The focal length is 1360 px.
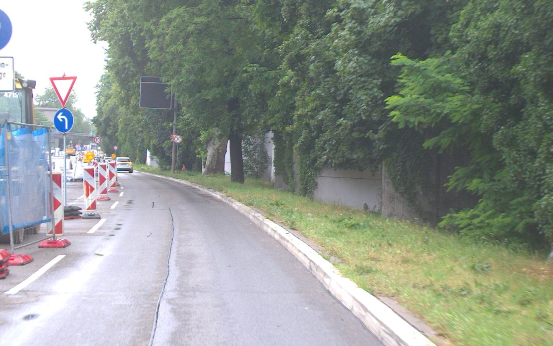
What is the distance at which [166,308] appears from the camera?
13.4 m

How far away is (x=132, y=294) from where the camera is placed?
47.5ft

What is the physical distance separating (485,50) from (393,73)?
577 centimetres

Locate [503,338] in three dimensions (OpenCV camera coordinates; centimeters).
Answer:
(162, 117, 973)

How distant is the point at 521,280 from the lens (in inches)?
591

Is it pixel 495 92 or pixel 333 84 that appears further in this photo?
pixel 333 84

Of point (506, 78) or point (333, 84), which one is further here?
point (333, 84)

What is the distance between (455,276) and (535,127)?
241 inches

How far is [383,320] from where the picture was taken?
1175 cm

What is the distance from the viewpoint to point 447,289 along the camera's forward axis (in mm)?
13982

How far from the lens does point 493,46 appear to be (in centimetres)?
2121

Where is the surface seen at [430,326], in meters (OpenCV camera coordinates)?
(1.29, 1.27, 11.34)

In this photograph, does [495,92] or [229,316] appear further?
[495,92]

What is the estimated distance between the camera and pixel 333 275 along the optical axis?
54.5ft

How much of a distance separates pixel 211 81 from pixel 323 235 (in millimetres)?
45312

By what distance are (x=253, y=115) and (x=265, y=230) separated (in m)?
39.8

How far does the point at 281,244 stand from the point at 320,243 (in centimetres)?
138

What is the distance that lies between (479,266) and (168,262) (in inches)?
185

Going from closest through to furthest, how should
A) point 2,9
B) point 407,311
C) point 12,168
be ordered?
1. point 407,311
2. point 2,9
3. point 12,168

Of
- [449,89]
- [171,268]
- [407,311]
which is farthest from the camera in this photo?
[449,89]

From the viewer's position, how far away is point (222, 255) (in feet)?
67.3

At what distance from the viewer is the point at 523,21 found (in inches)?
793

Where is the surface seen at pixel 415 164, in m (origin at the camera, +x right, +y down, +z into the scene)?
(3.55, -0.23, 34.75)
